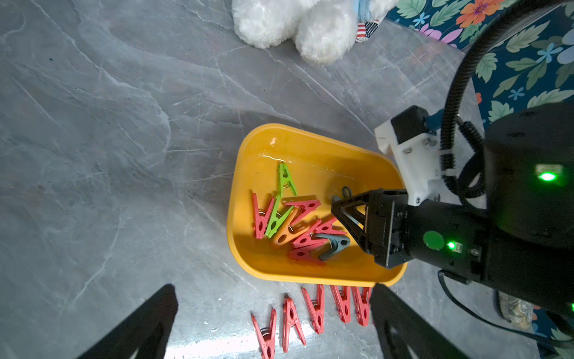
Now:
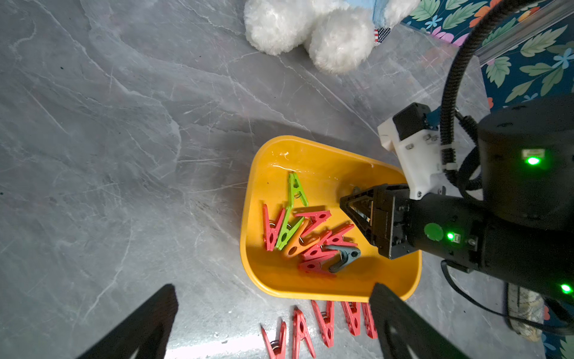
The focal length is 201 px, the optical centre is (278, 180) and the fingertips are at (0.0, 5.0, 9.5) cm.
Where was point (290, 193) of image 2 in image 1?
[280, 182]
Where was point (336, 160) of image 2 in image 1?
[325, 149]
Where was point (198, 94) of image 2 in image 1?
[187, 86]
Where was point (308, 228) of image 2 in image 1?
[298, 216]
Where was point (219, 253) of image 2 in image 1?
[208, 241]
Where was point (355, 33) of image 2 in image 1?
[338, 22]
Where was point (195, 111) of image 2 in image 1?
[184, 103]
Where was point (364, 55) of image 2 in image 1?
[348, 44]
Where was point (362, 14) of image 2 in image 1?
[344, 4]
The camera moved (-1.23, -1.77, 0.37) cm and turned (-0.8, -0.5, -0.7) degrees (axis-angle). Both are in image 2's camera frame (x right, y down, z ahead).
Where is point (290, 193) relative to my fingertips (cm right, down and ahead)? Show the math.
Same point in image 1: (280, 182)
Lens distortion: small, but non-square pixels can throw off triangulation
Estimated depth: about 28.5 cm
Right of the camera: about 1.8 cm
Down from the camera: about 1.7 cm
Offset = (right, down, depth) - fingertips = (1.8, 1.7, 28.5) - (0.0, 5.0, 9.5) = (1.8, -3.3, 19.0) cm
Would closing now pinch that exact spot? no
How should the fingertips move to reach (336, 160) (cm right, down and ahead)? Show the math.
Same point in image 1: (325, 149)
Lens distortion: small
With the camera's turn undone = (325, 149) rotated by (0.8, 0.5, 0.7) degrees = (327, 147)
Disparity in y = 147 - 160 = -13 px
Pixels from centre = 147 - 180 = -33 px
Depth = (focal length * move down - pixels from centre * move ahead) / disparity = (201 * (-1.77) - (-33) * 0.37) / (-13) = (-355.77 - (-12.21)) / (-13) = -343.56 / (-13) = 26.4 cm
Right of the camera = (x - centre x) * depth / focal length = (336 - 278) * 26.4 / 201 = 7.6 cm
Down from the camera = (y - centre y) * depth / focal length = (160 - 180) * 26.4 / 201 = -2.6 cm
Offset = (right, down, depth) - fingertips = (7.6, -2.6, 26.4) - (0.0, 5.0, 9.5) = (7.6, -7.6, 16.9) cm
Would closing now pinch that exact spot? no
